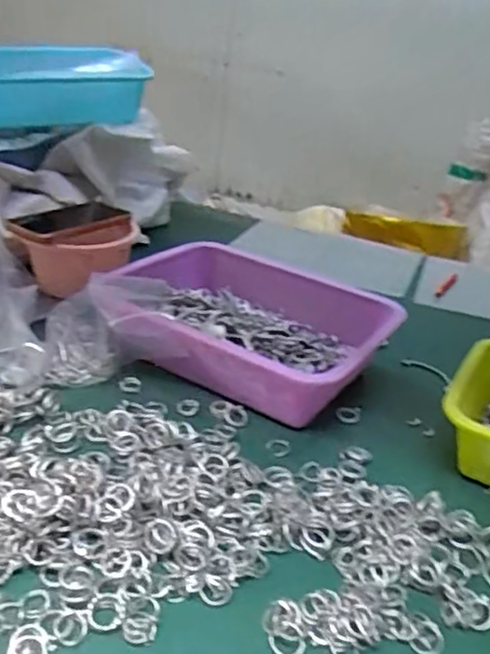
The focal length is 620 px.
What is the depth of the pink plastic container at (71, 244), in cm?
80.8
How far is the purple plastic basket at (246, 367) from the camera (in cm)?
68.1
